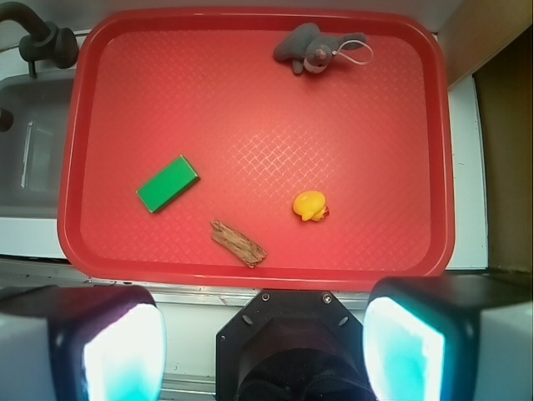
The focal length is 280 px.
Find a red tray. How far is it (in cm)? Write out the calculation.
Location: (175, 83)
Edge pixels: (67, 143), (450, 153)
Span in pixels = sqrt((450 - 67)^2 + (153 - 143)^2) = 383 px
Real span: about 44.1 cm
Depth = focal length * real span / span in pixels = 280 * 44.1 / 383 = 32.2 cm
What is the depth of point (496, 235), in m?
0.30
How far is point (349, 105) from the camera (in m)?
0.33
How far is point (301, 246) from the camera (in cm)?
31.0
